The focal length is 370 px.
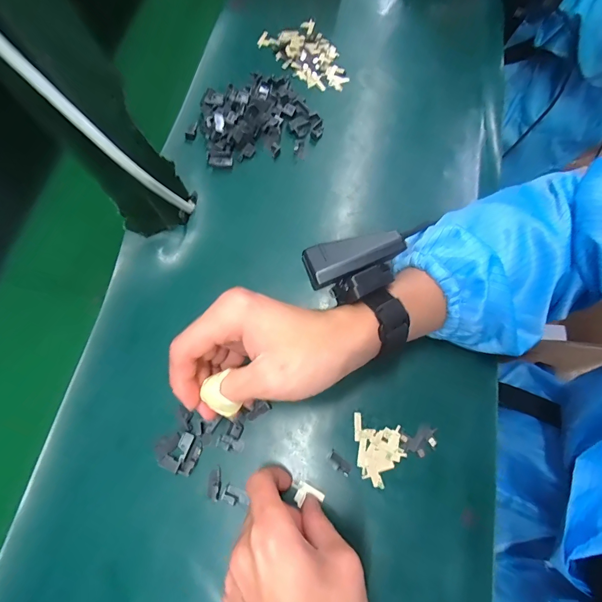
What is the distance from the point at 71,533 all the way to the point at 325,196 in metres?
0.37

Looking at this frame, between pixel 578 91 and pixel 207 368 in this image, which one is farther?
pixel 578 91

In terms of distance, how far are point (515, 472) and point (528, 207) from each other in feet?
0.90

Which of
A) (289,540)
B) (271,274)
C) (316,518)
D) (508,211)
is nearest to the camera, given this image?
(289,540)

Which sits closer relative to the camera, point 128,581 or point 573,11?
point 128,581

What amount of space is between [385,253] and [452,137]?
0.770ft

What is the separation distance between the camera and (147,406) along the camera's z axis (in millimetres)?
308

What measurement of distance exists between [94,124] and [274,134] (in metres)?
0.20

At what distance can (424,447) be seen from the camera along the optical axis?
0.962 feet

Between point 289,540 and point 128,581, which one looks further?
point 128,581

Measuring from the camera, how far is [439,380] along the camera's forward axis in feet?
1.01

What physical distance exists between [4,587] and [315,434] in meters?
0.25

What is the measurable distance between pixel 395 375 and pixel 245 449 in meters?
0.14

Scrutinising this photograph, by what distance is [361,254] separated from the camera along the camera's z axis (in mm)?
255

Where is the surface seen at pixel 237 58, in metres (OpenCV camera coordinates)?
(-0.077, -0.295, 0.448)

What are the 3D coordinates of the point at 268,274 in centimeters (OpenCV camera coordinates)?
(-3.4, -2.7, 38.5)

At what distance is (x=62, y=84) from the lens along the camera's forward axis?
0.22 meters

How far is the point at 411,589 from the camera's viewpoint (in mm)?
267

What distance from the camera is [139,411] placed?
30.6 centimetres

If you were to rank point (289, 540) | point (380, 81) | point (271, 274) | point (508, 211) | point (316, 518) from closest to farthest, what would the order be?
point (289, 540) < point (316, 518) < point (508, 211) < point (271, 274) < point (380, 81)

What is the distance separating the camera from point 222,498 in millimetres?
282

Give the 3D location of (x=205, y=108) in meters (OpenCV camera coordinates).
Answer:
(-0.108, -0.217, 0.416)

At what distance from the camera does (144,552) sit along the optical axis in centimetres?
27.7
